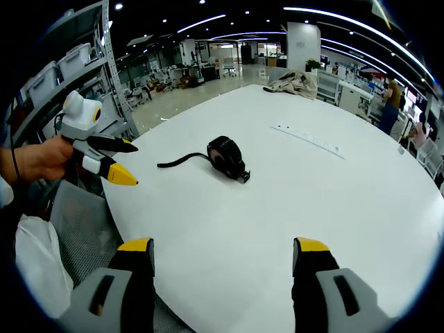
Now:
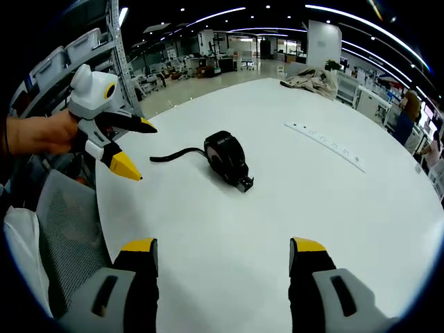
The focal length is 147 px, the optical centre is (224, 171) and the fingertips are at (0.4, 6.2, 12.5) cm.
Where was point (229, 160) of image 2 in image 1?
[230, 158]
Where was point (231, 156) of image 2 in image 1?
[231, 155]
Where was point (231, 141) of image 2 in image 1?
[230, 143]
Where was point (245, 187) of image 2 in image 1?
[244, 179]
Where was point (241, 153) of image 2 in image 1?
[239, 152]
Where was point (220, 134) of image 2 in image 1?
[221, 139]
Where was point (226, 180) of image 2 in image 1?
[228, 175]
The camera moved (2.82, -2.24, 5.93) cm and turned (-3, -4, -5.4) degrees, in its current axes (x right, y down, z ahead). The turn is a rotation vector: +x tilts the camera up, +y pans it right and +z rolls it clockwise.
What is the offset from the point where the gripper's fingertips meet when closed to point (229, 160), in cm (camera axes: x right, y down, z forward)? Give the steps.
In image 1: (230, 158)
Lens distortion: small
Corrected for the turn = (230, 158) rotated by (3, 4, 5.4) degrees = (242, 151)
Shift in x = 242 - 229 = 13 px
Pixels from centre = 242 - 224 = 18 px
Depth = (focal length * move right - pixels from centre * move ahead) / shift = (147 * 2.82 - 18 * 5.93) / 13 = (414.54 - 106.74) / 13 = 307.8 / 13 = 23.7 cm
Right of the camera = (x - centre x) * depth / focal length = (229 - 224) * 23.7 / 147 = 0.8 cm
Down from the camera = (y - centre y) * depth / focal length = (160 - 171) * 23.7 / 147 = -1.8 cm
Offset = (right, down, depth) - fingertips = (0.8, -1.8, 23.7) - (0.4, 6.2, 12.5) = (0.4, -8.0, 11.2) cm
Between the fingers? no
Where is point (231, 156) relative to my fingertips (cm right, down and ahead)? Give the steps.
In image 1: (231, 155)
Lens distortion: small
Corrected for the turn = (231, 155) rotated by (3, 4, 5.4) degrees = (243, 148)
Shift in x = 243 - 231 = 12 px
Pixels from centre = 243 - 224 = 19 px
Depth = (focal length * move right - pixels from centre * move ahead) / shift = (147 * 2.82 - 19 * 5.93) / 12 = (414.54 - 112.67) / 12 = 301.87 / 12 = 25.2 cm
Right of the camera = (x - centre x) * depth / focal length = (231 - 224) * 25.2 / 147 = 1.2 cm
Down from the camera = (y - centre y) * depth / focal length = (156 - 171) * 25.2 / 147 = -2.6 cm
Offset = (right, down, depth) - fingertips = (1.2, -2.6, 25.2) - (0.4, 6.2, 12.5) = (0.8, -8.8, 12.7) cm
Between the fingers? no
